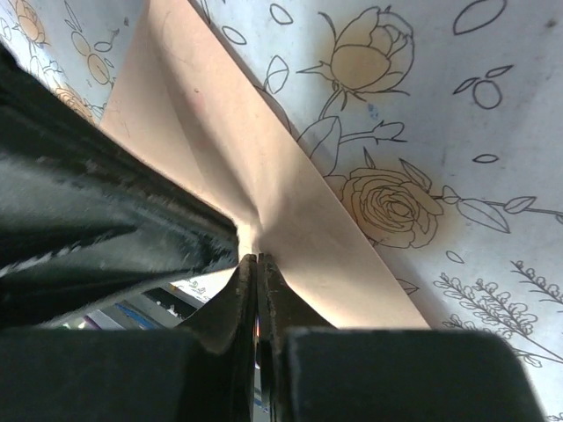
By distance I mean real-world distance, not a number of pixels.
How far is it from the spot at pixel (33, 33) over to the spot at pixel (353, 127)? Answer: Straight-line distance, the spot at pixel (33, 33) to the spot at pixel (353, 127): 140 millimeters.
what depth is the spot at pixel (432, 120) at Answer: The depth of the spot at pixel (432, 120) is 80 millimeters.
Let me know the depth of the spot at pixel (532, 143). Answer: The range from the camera to the spot at pixel (532, 143) is 73 millimeters.
Okay, the spot at pixel (353, 127) versus the spot at pixel (122, 40): which one's closer to the camera? Answer: From the camera's viewpoint, the closer of the spot at pixel (353, 127) and the spot at pixel (122, 40) is the spot at pixel (353, 127).
At what distance from the camera does the spot at pixel (118, 258) appear? Answer: The distance from the camera to the spot at pixel (118, 258) is 110 millimeters.
